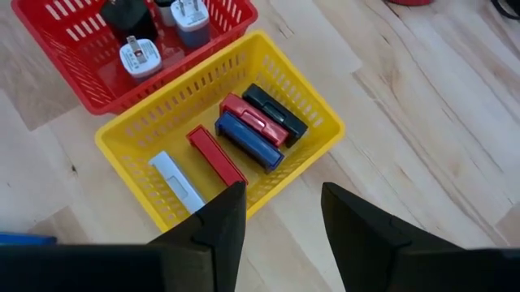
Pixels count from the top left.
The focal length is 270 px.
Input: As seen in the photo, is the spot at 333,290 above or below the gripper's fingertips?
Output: below
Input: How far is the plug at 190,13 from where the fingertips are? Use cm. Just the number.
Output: 20.0
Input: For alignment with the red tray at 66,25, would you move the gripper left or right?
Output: left
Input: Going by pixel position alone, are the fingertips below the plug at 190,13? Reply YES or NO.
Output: YES
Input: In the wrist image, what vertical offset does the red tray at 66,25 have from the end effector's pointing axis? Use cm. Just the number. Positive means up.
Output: +7.5
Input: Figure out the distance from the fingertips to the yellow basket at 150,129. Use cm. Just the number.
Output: 15.1
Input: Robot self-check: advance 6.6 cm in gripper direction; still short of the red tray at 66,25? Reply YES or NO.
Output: YES
